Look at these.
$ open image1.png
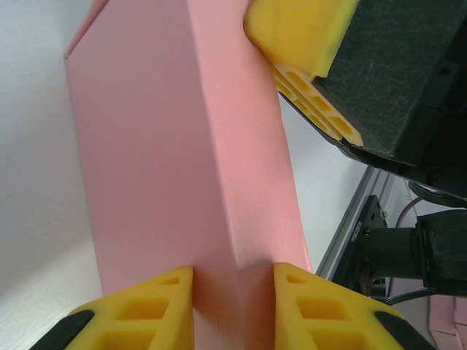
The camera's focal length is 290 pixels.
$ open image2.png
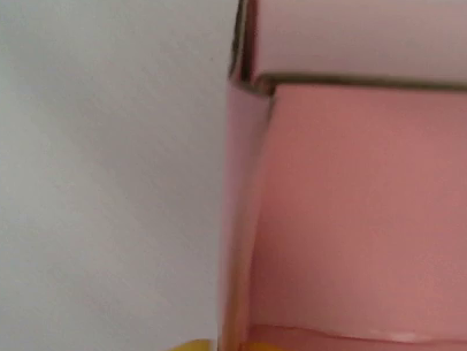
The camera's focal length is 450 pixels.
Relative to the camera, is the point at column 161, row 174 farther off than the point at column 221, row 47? Yes.
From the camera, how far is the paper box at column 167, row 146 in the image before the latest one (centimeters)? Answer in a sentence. From where the picture was taken, the paper box at column 167, row 146 in the image before the latest one is about 9.3 cm away.
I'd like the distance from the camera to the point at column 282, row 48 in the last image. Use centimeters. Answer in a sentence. The picture puts the point at column 282, row 48 in the last image at a depth of 11.2 cm.
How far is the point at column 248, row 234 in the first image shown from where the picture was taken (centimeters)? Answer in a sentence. The depth of the point at column 248, row 234 in the first image shown is 8.4 cm.
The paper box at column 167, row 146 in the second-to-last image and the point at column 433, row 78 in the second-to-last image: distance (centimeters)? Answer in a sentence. Between the paper box at column 167, row 146 in the second-to-last image and the point at column 433, row 78 in the second-to-last image, the distance is 8.6 cm.
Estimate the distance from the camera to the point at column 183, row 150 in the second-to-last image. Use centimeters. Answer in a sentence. The point at column 183, row 150 in the second-to-last image is at a depth of 8.8 cm.
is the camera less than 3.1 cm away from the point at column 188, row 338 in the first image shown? No.
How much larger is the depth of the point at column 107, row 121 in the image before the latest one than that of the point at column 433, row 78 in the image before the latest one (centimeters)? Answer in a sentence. The range offset of the point at column 107, row 121 in the image before the latest one beyond the point at column 433, row 78 in the image before the latest one is 3.1 cm.
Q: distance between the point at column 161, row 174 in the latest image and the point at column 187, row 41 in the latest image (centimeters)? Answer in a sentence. Taking depth into account, the point at column 161, row 174 in the latest image and the point at column 187, row 41 in the latest image are 4.5 cm apart.
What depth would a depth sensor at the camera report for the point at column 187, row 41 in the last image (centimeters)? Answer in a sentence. Along the camera's viewing axis, the point at column 187, row 41 in the last image is 12.3 cm out.
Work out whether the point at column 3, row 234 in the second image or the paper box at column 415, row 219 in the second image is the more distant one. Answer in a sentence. Of the two, the point at column 3, row 234 in the second image and the paper box at column 415, row 219 in the second image, the farther is the point at column 3, row 234 in the second image.
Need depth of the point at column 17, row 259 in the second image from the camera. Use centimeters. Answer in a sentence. The depth of the point at column 17, row 259 in the second image is 18.4 cm.
